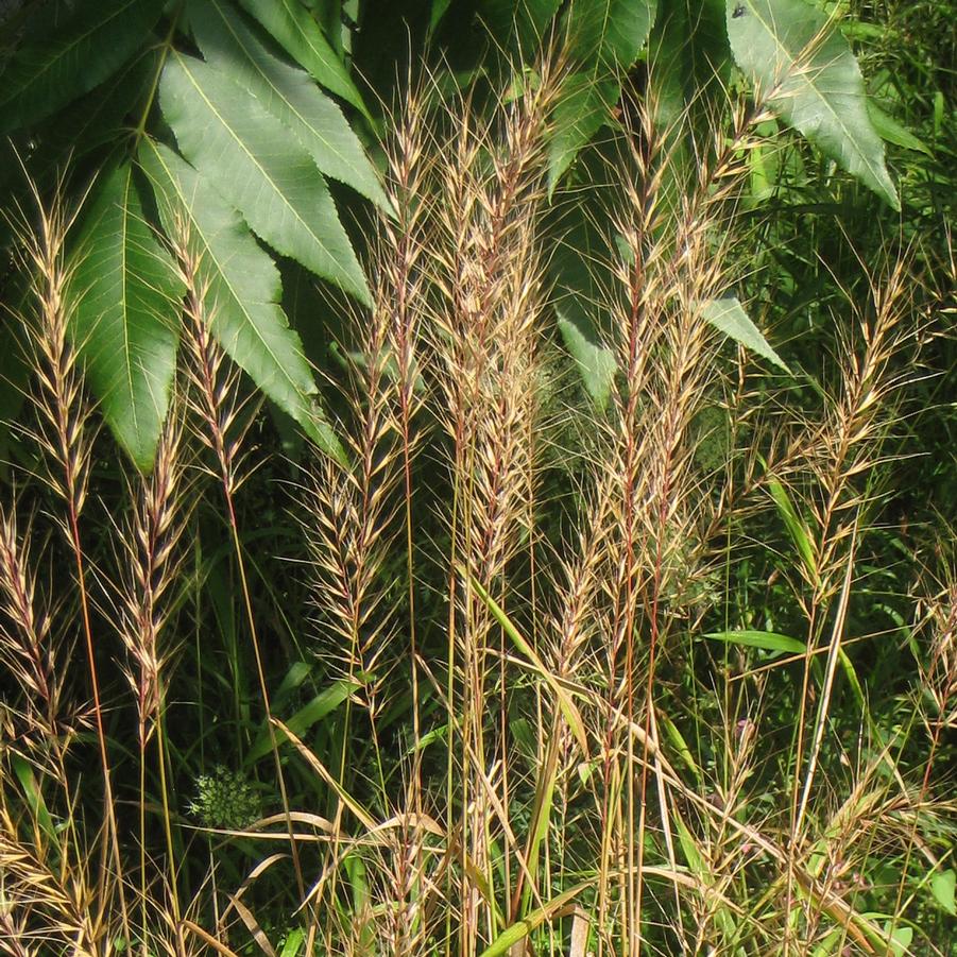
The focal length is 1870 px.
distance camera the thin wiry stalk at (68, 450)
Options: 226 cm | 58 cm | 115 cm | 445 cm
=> 58 cm
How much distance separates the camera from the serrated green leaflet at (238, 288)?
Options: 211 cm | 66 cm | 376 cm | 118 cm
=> 66 cm
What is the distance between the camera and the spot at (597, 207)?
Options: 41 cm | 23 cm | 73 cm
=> 73 cm
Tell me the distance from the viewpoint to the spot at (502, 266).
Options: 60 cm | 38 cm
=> 60 cm
